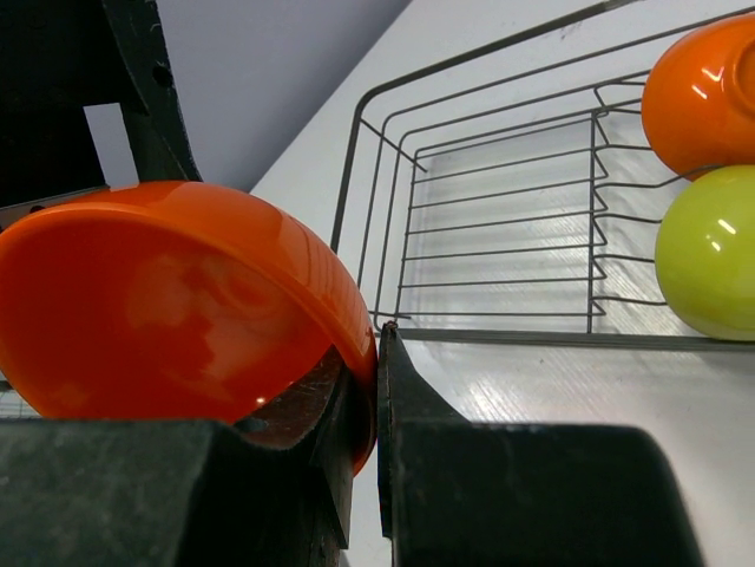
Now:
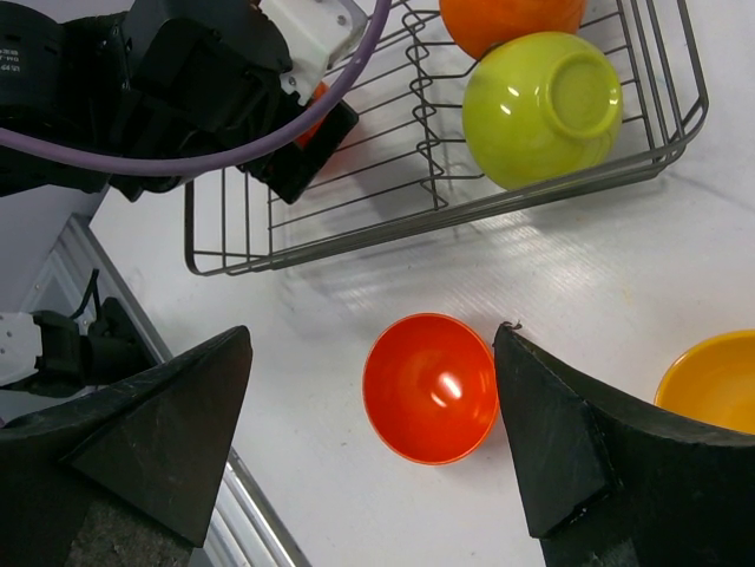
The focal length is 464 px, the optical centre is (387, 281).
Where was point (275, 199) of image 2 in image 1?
[409, 258]
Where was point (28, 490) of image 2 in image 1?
on the gripper
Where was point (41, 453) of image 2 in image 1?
on the gripper
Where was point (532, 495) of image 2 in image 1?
on the gripper
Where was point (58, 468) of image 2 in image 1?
on the gripper
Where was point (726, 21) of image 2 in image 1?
out of view
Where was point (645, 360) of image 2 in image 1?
out of view
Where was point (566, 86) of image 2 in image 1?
out of view
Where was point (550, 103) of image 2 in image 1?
out of view
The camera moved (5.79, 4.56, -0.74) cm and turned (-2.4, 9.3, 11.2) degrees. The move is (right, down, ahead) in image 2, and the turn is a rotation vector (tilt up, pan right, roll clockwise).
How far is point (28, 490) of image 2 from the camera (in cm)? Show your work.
In image 1: it moves with the camera, so can't triangulate
Estimated depth ≈ 5.9 cm
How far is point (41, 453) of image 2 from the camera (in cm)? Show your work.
In image 1: it moves with the camera, so can't triangulate
Estimated depth ≈ 6.1 cm
